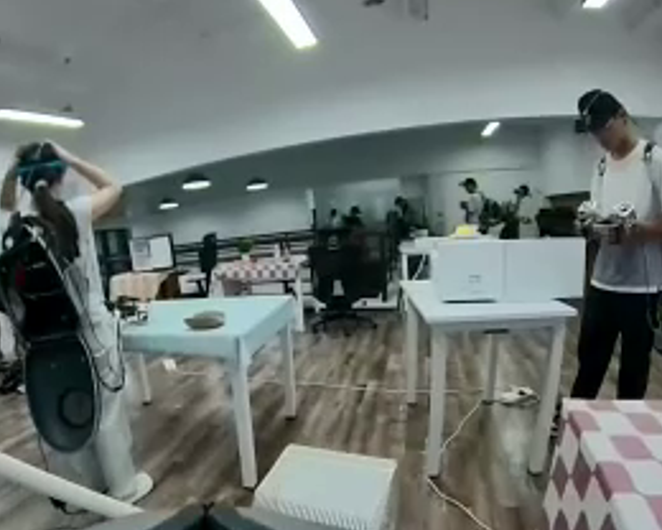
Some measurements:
Find the distance between point <355, 345> and the camera. I need it in m.
~3.5 m
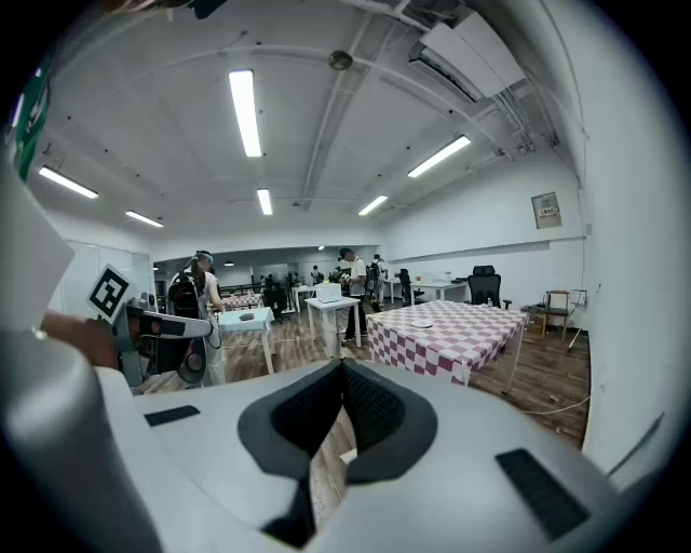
Find the distance between point <262, 268> and the camera. I need it in m.
~5.5 m
